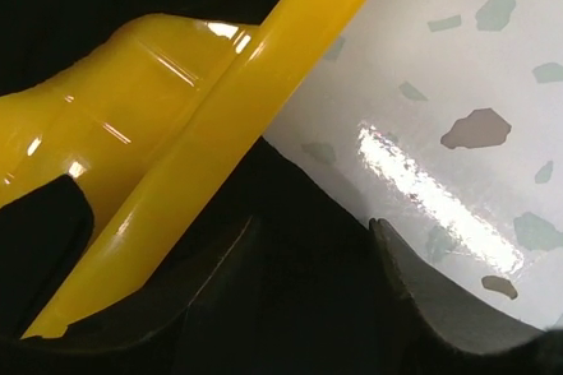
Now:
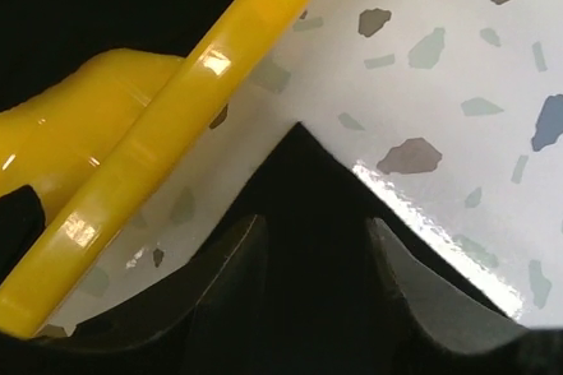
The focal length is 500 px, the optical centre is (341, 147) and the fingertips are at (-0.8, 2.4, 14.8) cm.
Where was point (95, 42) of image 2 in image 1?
[128, 8]
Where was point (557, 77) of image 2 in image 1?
out of view
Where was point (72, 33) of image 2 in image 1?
out of view
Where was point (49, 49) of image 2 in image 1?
[76, 16]
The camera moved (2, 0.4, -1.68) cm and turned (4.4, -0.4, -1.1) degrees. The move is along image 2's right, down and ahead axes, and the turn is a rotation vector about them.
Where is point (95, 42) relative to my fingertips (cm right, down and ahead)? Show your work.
Match in image 1: (128, 8)
Lens distortion: small
Corrected for the turn = (128, 8) rotated by (-4.4, 0.4, 1.1) degrees = (138, 45)
Disparity in x = 138 - 95 = 43 px
Pixels from centre = 138 - 341 = -203 px
Depth = (focal length * move right - pixels from centre * move ahead) / disparity = (500 * 2 - (-203) * (-1.68)) / 43 = (1000 - 341.04) / 43 = 658.96 / 43 = 15.3 cm
Right of the camera = (x - centre x) * depth / focal length = (95 - 341) * 15.3 / 500 = -7.5 cm
Down from the camera = (y - centre y) * depth / focal length = (42 - 147) * 15.3 / 500 = -3.2 cm
Offset = (right, down, depth) - fingertips = (-7.5, -3.2, 15.3) - (-0.8, 2.4, 14.8) = (-6.7, -5.6, 0.5) cm
If I closed now, would that point be between the fingertips? no
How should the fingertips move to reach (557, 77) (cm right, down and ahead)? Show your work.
Match in image 1: out of view, so can't triangulate
Depth by eye ≈ 17.8 cm
Right of the camera = (x - centre x) * depth / focal length = (557 - 341) * 17.8 / 500 = 7.7 cm
Down from the camera = (y - centre y) * depth / focal length = (77 - 147) * 17.8 / 500 = -2.5 cm
Offset = (right, down, depth) - fingertips = (7.7, -2.5, 17.8) - (-0.8, 2.4, 14.8) = (8.5, -4.9, 3.0) cm
If I closed now, would that point be between the fingertips? no
